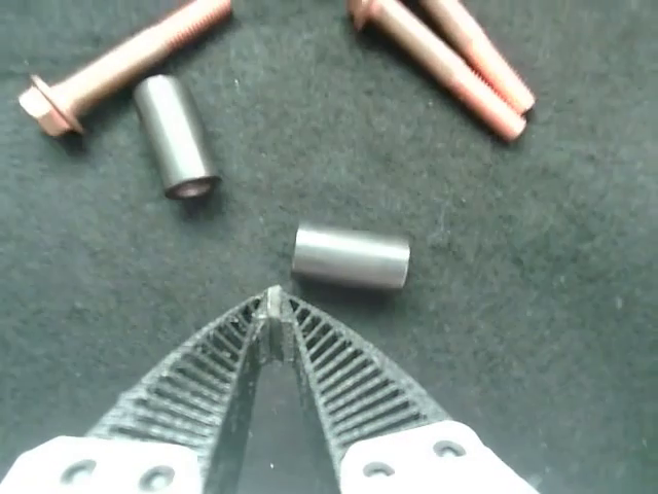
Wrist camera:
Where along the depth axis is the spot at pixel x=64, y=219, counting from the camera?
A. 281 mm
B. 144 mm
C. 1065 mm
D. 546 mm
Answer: B
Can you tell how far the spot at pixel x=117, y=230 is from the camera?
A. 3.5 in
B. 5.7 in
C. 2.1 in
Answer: B
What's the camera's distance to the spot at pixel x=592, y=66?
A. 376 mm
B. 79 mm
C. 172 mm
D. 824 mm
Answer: C
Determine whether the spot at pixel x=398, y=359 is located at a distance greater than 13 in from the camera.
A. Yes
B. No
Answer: B
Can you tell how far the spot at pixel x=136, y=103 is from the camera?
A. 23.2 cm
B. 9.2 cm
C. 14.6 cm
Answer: C
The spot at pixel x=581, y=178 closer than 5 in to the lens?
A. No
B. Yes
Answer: A
